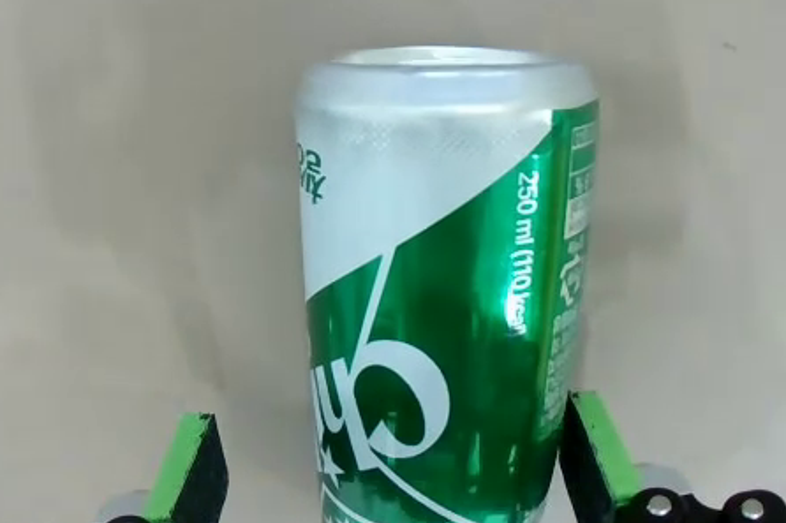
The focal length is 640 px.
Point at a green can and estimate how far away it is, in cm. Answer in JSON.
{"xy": [450, 157], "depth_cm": 8.7}
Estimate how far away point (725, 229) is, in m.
0.131
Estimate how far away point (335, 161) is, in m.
0.090
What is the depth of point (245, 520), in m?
0.192
